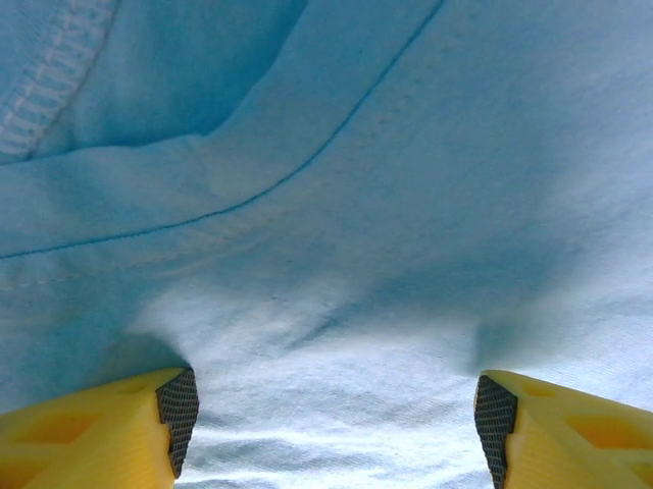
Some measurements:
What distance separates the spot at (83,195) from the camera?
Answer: 2.7 inches
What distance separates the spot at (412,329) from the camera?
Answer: 3.4 inches
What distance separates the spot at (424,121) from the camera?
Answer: 2.6 inches
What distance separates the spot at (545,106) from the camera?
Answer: 2.6 inches
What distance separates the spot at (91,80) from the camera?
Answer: 2.4 inches
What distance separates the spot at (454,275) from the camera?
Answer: 3.2 inches
